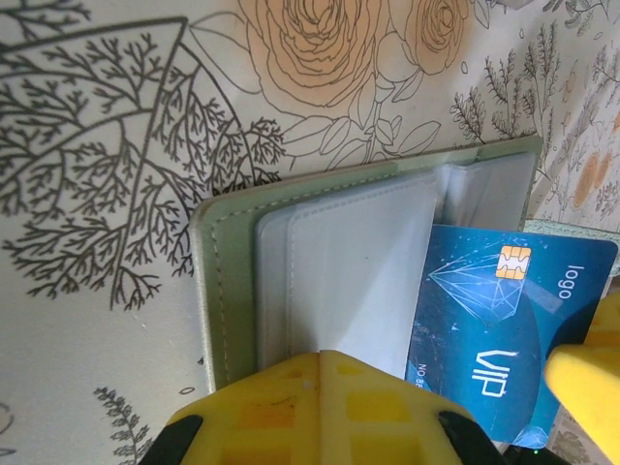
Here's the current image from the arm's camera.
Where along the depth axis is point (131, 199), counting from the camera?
0.060 m

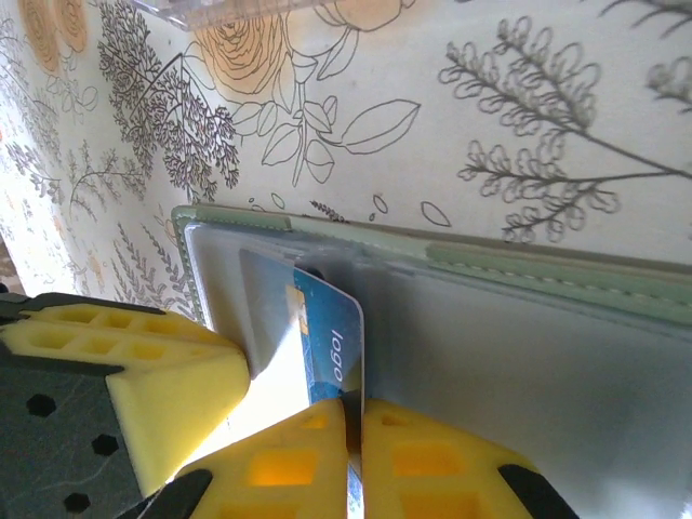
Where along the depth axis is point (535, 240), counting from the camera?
0.070 m

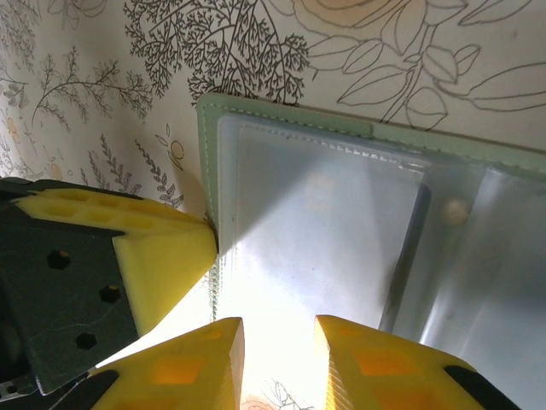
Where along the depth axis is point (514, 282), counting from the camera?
0.076 m

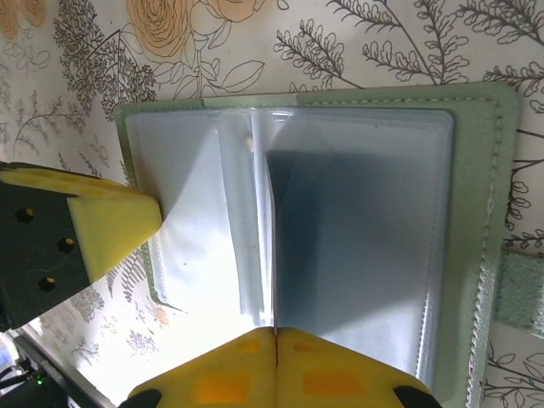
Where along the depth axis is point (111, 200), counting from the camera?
0.148 m

